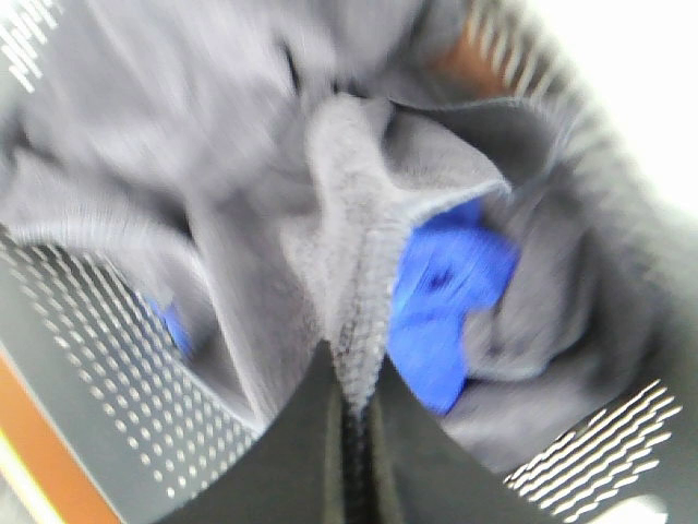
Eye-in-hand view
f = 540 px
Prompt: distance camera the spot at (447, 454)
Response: approximately 2.9 in

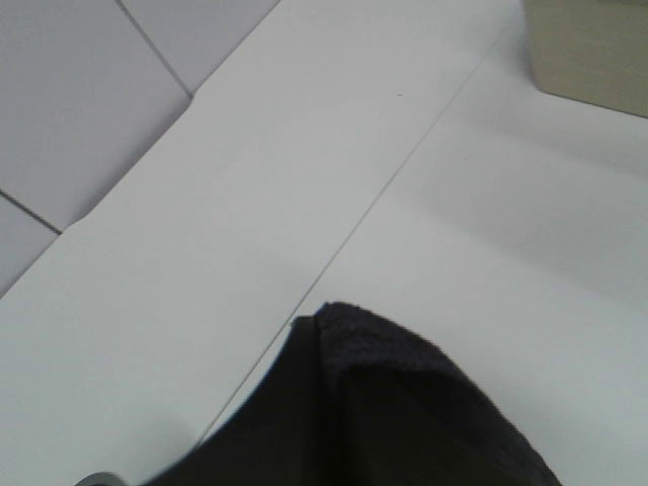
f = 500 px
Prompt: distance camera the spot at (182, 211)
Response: approximately 36.7 in

